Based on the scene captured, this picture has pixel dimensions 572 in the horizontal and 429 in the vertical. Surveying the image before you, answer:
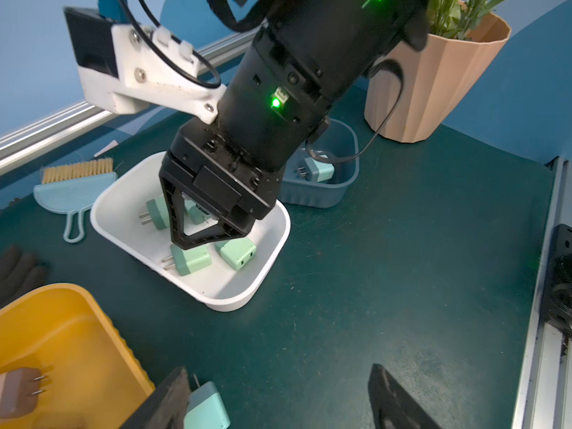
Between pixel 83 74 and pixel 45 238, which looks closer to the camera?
pixel 83 74

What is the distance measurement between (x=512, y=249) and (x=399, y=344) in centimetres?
26.0

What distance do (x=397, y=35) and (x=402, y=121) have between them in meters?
0.41

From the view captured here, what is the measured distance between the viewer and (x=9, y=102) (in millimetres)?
330

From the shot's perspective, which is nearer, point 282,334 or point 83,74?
point 83,74

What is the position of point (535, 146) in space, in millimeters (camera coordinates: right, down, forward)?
(537, -137, 542)

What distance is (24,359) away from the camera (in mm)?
248

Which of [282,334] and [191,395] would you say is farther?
[282,334]

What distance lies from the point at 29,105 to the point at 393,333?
1.931 feet

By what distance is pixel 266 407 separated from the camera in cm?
24.8

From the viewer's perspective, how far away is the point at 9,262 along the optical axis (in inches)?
11.54

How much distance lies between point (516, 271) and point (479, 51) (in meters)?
0.31

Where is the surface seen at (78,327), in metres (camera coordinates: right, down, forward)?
(-0.248, 0.126, 0.271)

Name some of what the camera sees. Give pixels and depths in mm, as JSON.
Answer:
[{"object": "yellow tub", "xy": [63, 335], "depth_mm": 266}, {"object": "light blue plug", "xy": [205, 409], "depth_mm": 222}, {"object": "bench", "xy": [386, 278], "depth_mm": 344}, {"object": "green light", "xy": [276, 103], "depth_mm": 130}]

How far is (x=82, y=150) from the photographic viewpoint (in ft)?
1.39

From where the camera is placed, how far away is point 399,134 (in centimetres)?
50.0

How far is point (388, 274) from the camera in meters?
0.35

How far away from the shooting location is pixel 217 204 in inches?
5.66
